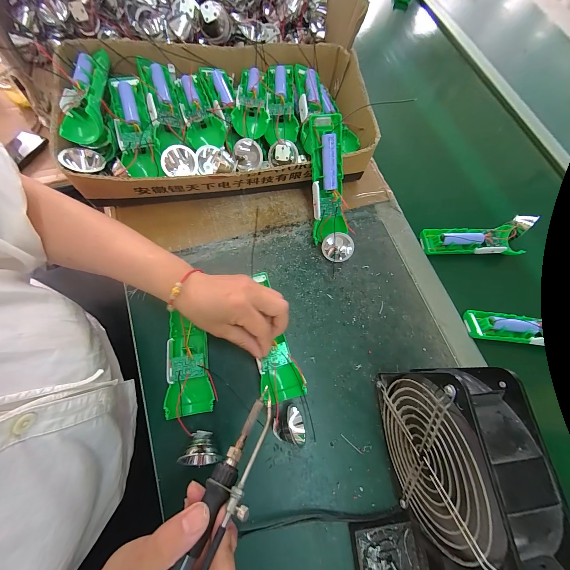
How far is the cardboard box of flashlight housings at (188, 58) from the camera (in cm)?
37.8
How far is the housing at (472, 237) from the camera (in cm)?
39.3
